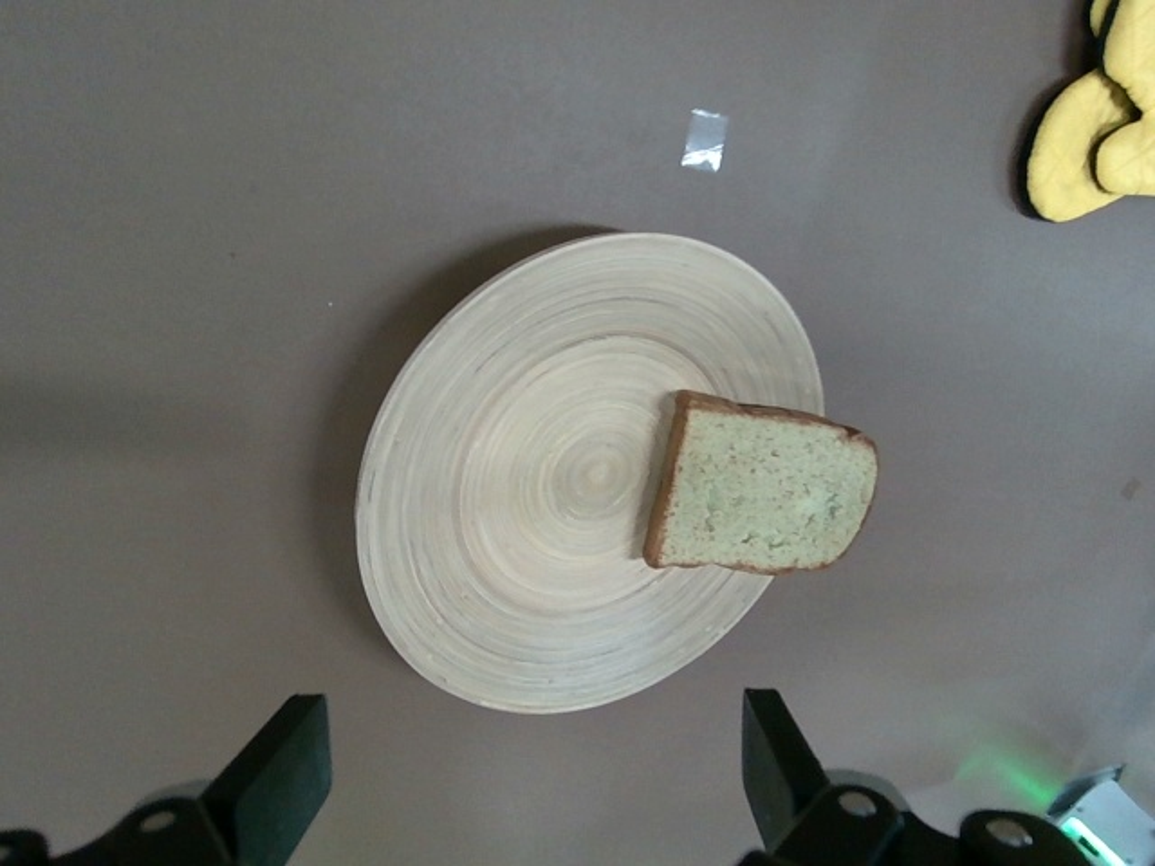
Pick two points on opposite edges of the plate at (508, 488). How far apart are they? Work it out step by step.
Actual size ≈ 29.4 cm
Edge pixels: (506, 710), (654, 235)
Apparent size = √((654 − 506)² + (710 − 235)²) = 498 px
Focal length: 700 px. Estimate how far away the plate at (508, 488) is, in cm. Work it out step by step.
Depth = focal length × actual size / apparent size = 700 × 29.4 / 498 = 41.3 cm
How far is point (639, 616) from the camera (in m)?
0.477
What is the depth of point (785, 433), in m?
0.433
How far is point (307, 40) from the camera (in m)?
0.292
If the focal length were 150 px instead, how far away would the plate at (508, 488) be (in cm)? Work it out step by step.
Depth = focal length × actual size / apparent size = 150 × 29.4 / 498 = 8.9 cm
